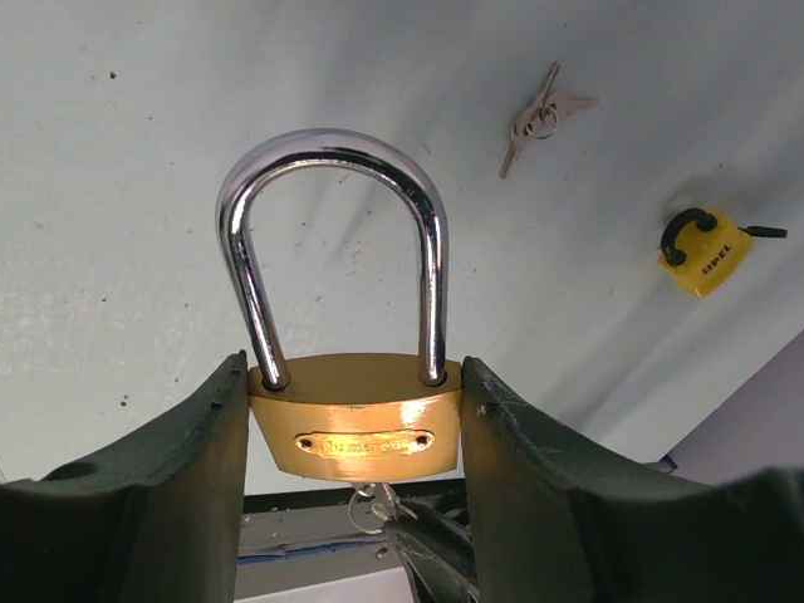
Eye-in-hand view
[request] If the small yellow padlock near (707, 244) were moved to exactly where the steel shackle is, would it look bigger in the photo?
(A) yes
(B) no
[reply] A
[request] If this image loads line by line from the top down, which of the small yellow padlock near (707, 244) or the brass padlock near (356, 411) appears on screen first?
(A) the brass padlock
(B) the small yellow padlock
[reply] B
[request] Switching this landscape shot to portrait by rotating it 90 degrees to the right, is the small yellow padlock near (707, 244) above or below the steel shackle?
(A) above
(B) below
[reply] B
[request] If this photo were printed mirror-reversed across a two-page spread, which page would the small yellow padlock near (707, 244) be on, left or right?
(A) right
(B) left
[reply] B
